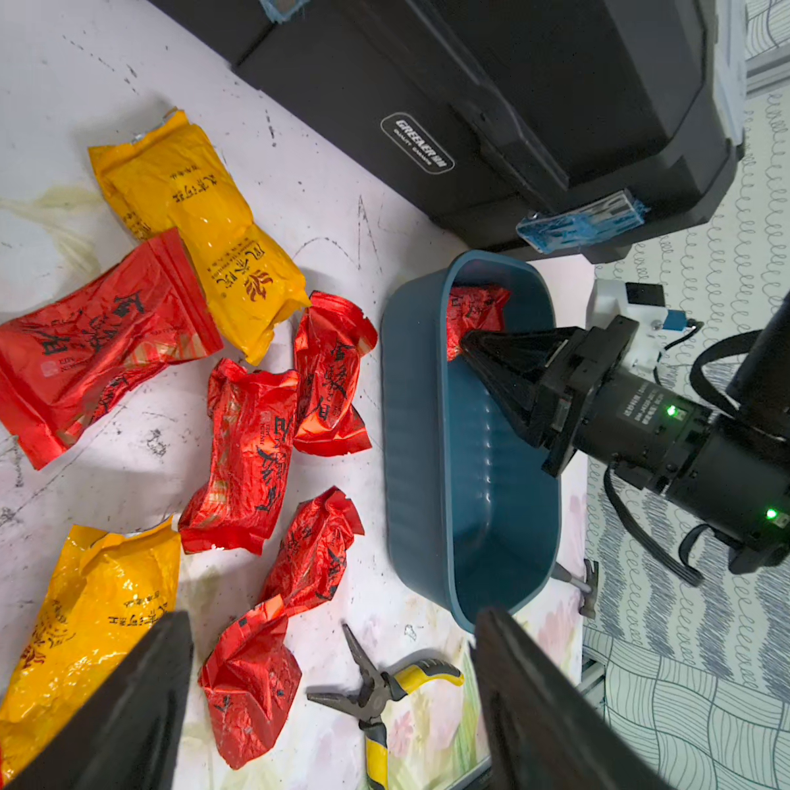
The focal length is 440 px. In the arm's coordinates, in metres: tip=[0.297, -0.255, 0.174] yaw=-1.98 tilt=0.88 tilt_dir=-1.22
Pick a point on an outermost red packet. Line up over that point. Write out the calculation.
Outermost red packet: pixel (230, 517)
Where the gripper would land: (138, 531)
Gap right in the picture ≈ 0.043 m
Gap up in the picture ≈ 0.000 m
Picture right, in the arm's axes = (cos(yaw), sin(yaw)) = (cos(-1.98), sin(-1.98)) = (-0.398, -0.917)
Picture up, in the arm's axes = (-sin(yaw), cos(yaw)) = (0.917, -0.398)
Move = gap right × picture right + gap up × picture up = 0.043 × (-0.398, -0.917) + 0.000 × (0.917, -0.398) = (-0.017, -0.039) m
New position = tip + move = (0.297, -0.255) + (-0.017, -0.039) = (0.280, -0.294) m
Length of the move = √((-0.017)² + (-0.039)²) = 0.043 m
Lined up to begin with (within 0.02 m)? 0.043 ≥ 0.02, so no
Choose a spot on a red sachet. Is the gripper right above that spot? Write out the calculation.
Red sachet: pixel (62, 360)
Where the gripper would land: (138, 531)
Gap right in the picture ≈ -0.029 m
Gap up in the picture ≈ 0.068 m
Picture right, in the arm's axes = (cos(yaw), sin(yaw)) = (cos(-1.98), sin(-1.98)) = (-0.398, -0.917)
Picture up, in the arm's axes = (-sin(yaw), cos(yaw)) = (0.917, -0.398)
Move = gap right × picture right + gap up × picture up = -0.029 × (-0.398, -0.917) + 0.068 × (0.917, -0.398) = (0.074, 0.000) m
New position = tip + move = (0.297, -0.255) + (0.074, 0.000) = (0.371, -0.255) m
Length of the move = √(0.074² + 0.000²) = 0.074 m
Lined up (within 0.02 m)? 0.074 ≥ 0.02, so no
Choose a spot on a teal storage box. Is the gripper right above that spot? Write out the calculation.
Teal storage box: pixel (471, 495)
Where the gripper would land: (138, 531)
Gap right in the picture ≈ 0.303 m
Gap up in the picture ≈ -0.018 m (measured parallel to the ground, though from here the point appears above the landing spot)
Picture right, in the arm's axes = (cos(yaw), sin(yaw)) = (cos(-1.98), sin(-1.98)) = (-0.398, -0.917)
Picture up, in the arm's axes = (-sin(yaw), cos(yaw)) = (0.917, -0.398)
Move = gap right × picture right + gap up × picture up = 0.303 × (-0.398, -0.917) + (-0.018) × (0.917, -0.398) = (-0.137, -0.271) m
New position = tip + move = (0.297, -0.255) + (-0.137, -0.271) = (0.160, -0.526) m
Length of the move = √((-0.137)² + (-0.271)²) = 0.304 m
Lined up (within 0.02 m)? 0.304 ≥ 0.02, so no
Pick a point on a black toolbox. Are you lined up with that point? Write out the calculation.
Black toolbox: pixel (510, 108)
Where the gripper would land: (138, 531)
Gap right in the picture ≈ 0.151 m
Gap up in the picture ≈ 0.199 m
Picture right, in the arm's axes = (cos(yaw), sin(yaw)) = (cos(-1.98), sin(-1.98)) = (-0.398, -0.917)
Picture up, in the arm's axes = (-sin(yaw), cos(yaw)) = (0.917, -0.398)
Move = gap right × picture right + gap up × picture up = 0.151 × (-0.398, -0.917) + 0.199 × (0.917, -0.398) = (0.122, -0.218) m
New position = tip + move = (0.297, -0.255) + (0.122, -0.218) = (0.419, -0.473) m
Length of the move = √(0.122² + (-0.218)²) = 0.250 m
Lined up (within 0.02 m)? 0.250 ≥ 0.02, so no
